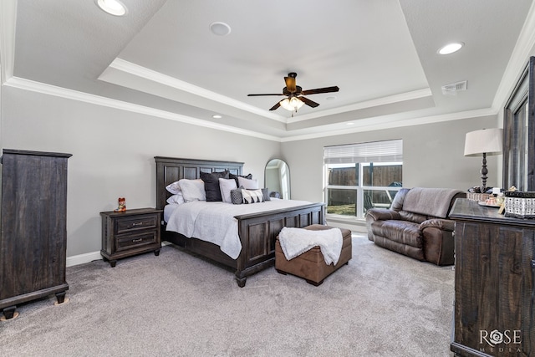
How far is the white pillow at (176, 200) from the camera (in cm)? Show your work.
Edge pixels: (166, 201), (183, 200)
Real size ≈ 29.2 cm
Size in pixels = √((183 − 166)² + (201 − 200)²) = 17 px
Focal length ≈ 240 px
Distance from the camera = focal length × real size / size in pixels = 240 × 29.2 / 17 = 412.2 cm
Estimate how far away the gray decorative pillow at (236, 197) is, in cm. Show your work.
Edge pixels: (237, 188), (237, 204)
Real size ≈ 25.3 cm
Size in pixels = 204 − 188 = 16 px
Distance from the camera = focal length × real size / size in pixels = 240 × 25.3 / 16 = 379.5 cm
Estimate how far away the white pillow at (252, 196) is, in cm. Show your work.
Edge pixels: (242, 196), (262, 196)
Real size ≈ 34.1 cm
Size in pixels = 262 − 242 = 20 px
Distance from the camera = focal length × real size / size in pixels = 240 × 34.1 / 20 = 409.2 cm
